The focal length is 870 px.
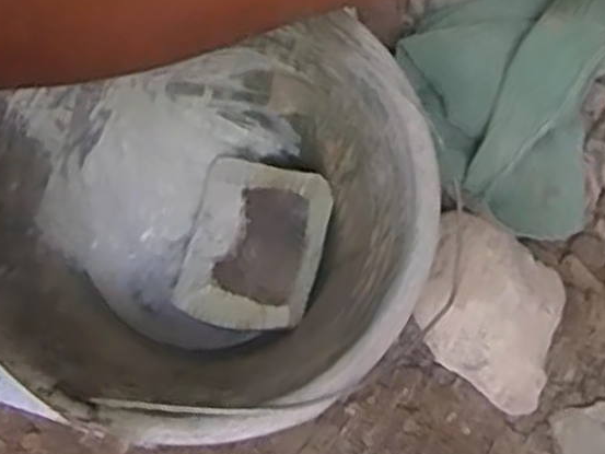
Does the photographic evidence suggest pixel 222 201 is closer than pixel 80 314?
No

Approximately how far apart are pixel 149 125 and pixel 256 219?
96 mm

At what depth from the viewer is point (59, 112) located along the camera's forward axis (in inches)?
20.12

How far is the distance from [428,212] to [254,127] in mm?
186

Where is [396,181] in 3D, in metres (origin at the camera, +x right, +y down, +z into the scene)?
(0.051, -0.025, 0.481)

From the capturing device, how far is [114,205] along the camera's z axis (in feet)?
1.902

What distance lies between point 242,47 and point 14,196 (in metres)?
0.158

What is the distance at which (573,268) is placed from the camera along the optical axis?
0.619 m

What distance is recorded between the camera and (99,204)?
576mm

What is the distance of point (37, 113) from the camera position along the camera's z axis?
0.496m

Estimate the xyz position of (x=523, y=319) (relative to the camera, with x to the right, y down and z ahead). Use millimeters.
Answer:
(145, 61, 580)

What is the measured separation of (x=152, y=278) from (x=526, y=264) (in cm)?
25.1

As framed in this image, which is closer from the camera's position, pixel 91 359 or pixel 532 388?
pixel 91 359

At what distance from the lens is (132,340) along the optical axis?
1.783ft

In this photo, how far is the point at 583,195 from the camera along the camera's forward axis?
586mm

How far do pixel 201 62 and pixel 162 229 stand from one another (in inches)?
4.83

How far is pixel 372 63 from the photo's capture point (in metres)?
0.465

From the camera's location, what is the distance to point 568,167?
586mm

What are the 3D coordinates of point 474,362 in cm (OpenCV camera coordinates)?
(11.4, 9.0, 58.8)

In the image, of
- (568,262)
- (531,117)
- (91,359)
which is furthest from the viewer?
(568,262)

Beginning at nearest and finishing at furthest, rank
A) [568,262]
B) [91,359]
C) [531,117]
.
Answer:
1. [91,359]
2. [531,117]
3. [568,262]

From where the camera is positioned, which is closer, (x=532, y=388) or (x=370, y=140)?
(x=370, y=140)

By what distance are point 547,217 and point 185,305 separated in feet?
0.797
